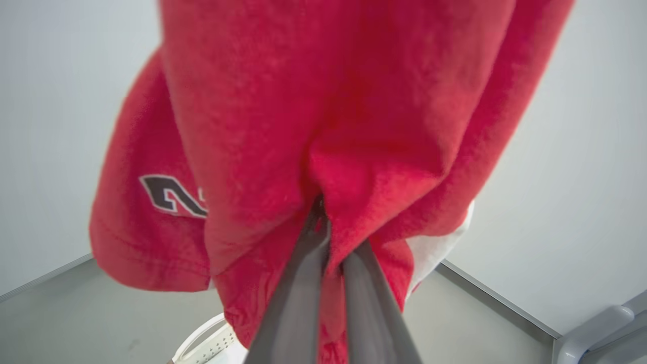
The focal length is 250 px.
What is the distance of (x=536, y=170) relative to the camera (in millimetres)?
493

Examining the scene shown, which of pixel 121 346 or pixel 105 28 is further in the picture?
pixel 121 346

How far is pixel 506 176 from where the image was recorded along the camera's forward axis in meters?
0.535

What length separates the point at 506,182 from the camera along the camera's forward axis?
53.9 cm

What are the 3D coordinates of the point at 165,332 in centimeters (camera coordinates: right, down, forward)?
(-38.8, 32.1, 58.1)

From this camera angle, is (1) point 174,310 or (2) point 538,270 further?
(1) point 174,310

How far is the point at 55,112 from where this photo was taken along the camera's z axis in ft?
1.373

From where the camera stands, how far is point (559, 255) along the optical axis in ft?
1.691

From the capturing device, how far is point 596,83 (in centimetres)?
38.6

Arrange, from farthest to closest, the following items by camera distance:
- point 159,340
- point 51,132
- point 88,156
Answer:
1. point 159,340
2. point 88,156
3. point 51,132

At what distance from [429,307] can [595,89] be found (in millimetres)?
610

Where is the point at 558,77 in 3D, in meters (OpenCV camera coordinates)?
(0.415, -0.219, 0.417)

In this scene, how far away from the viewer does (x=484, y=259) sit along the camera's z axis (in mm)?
636

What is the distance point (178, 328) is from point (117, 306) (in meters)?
0.181

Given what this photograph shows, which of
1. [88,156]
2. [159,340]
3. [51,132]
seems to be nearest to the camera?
[51,132]

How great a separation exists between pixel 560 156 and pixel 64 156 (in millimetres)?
960

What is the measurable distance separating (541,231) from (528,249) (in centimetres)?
5.4

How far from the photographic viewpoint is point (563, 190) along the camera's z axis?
472 millimetres

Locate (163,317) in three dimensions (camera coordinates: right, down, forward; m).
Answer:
(-0.413, 0.299, 0.612)

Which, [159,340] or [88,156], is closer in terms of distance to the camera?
[88,156]

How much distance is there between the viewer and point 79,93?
442 mm

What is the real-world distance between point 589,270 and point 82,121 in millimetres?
1074

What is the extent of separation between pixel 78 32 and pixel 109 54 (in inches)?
2.41
